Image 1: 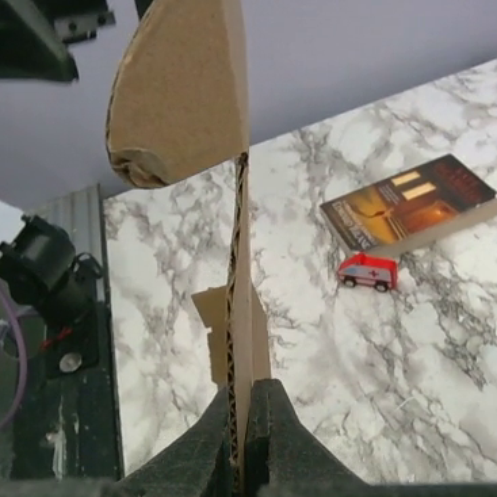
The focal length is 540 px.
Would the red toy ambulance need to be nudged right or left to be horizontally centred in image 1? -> left
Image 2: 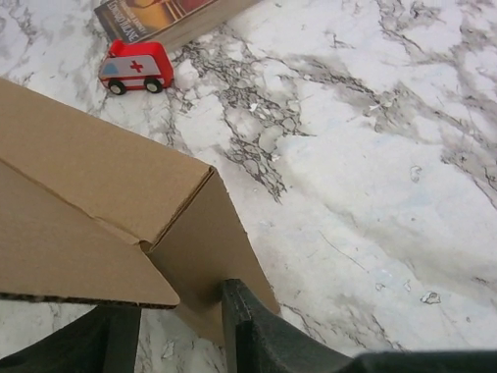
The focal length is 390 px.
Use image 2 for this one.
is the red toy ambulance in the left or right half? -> left
